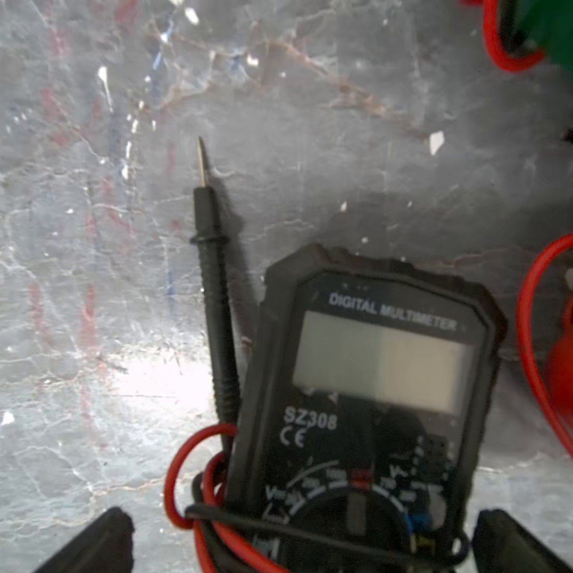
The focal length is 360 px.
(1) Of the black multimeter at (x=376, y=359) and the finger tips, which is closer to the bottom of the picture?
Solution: the finger tips
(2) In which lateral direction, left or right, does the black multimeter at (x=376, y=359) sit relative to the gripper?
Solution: right
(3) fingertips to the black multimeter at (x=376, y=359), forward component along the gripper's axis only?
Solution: 0.009 m
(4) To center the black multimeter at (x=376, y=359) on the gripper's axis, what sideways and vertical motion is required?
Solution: right 0.015 m, up 0.043 m
